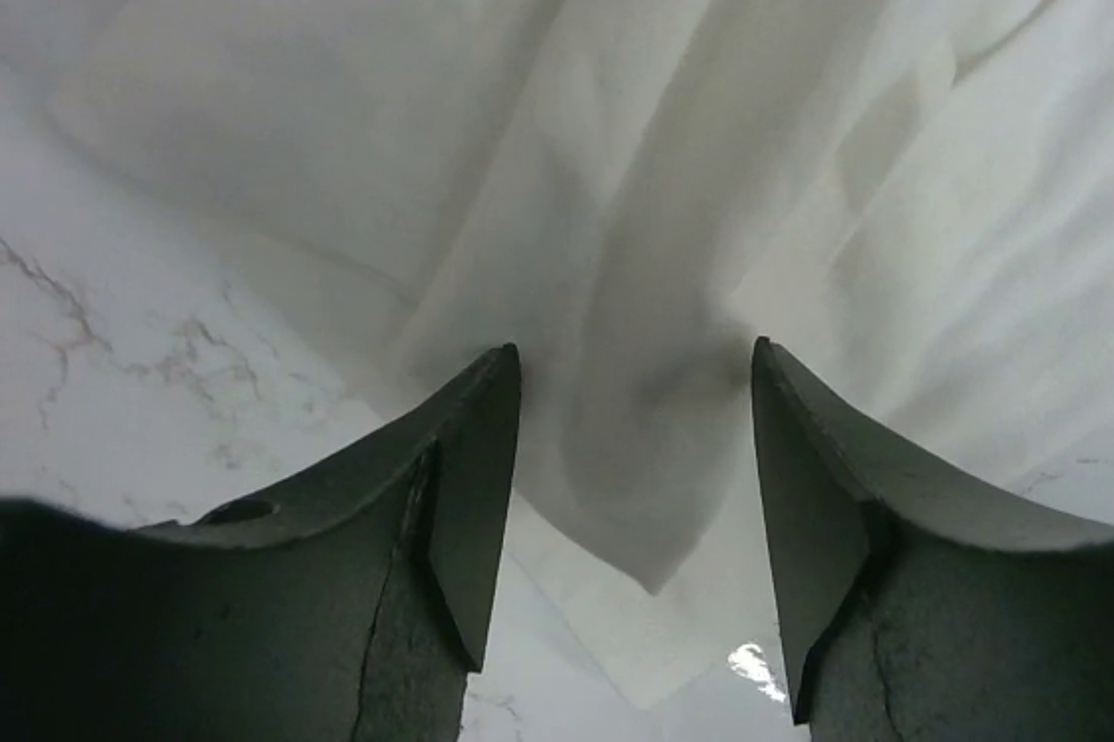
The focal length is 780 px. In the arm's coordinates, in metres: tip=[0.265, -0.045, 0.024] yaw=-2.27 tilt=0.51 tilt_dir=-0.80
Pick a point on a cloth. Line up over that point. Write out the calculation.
Cloth: pixel (619, 80)
Going straight down, the gripper lands at: (630, 339)
Error right in the picture ≈ -0.002 m
Error up in the picture ≈ 0.052 m
Picture right, in the arm's axes = (cos(yaw), sin(yaw)) = (cos(-2.27), sin(-2.27)) = (-0.644, -0.765)
Picture up, in the arm's axes = (-sin(yaw), cos(yaw)) = (0.765, -0.644)
Move = error right · picture right + error up · picture up = -0.002 · (-0.644, -0.765) + 0.052 · (0.765, -0.644) = (0.041, -0.032) m
Target = tip + move = (0.265, -0.045) + (0.041, -0.032) = (0.306, -0.077) m
Distance to move = √(0.041² + (-0.032)²) = 0.052 m
Lined up to begin with (within 0.02 m)? 0.052 ≥ 0.02, so no
